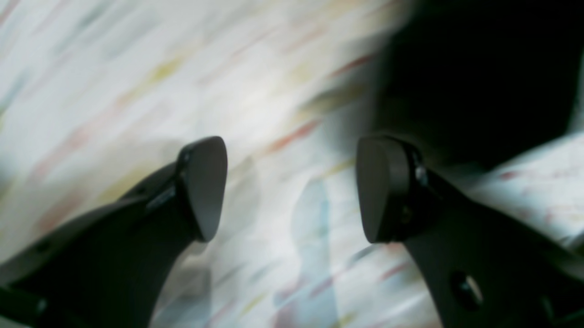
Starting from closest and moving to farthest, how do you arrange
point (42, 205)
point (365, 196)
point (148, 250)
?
1. point (148, 250)
2. point (365, 196)
3. point (42, 205)

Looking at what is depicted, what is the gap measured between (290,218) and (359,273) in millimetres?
60

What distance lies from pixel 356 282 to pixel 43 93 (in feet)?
0.68

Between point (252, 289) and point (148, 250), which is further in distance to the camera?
point (252, 289)

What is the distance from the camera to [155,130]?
0.14m

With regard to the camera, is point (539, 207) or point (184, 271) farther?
point (539, 207)

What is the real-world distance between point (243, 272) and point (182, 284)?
0.03 m

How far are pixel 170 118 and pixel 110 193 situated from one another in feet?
0.17

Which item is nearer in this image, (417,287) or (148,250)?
(148,250)

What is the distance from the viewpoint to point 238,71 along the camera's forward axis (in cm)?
15.0

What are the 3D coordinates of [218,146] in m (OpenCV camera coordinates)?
(-0.032, -0.008, 0.100)

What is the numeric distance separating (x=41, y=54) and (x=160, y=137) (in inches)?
2.75

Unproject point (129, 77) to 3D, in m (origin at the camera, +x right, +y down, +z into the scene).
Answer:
(-0.092, -0.049, 0.135)

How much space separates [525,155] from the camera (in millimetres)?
191

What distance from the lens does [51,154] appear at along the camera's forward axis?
12.4 centimetres

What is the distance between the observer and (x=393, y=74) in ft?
0.57

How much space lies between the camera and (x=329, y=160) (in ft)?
0.54

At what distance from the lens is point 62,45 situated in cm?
12.7

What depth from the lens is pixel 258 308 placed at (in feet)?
0.48

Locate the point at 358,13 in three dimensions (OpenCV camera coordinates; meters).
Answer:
(0.042, -0.103, 0.166)

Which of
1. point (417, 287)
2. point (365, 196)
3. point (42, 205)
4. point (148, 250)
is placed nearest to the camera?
point (148, 250)

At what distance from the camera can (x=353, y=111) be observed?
0.17m
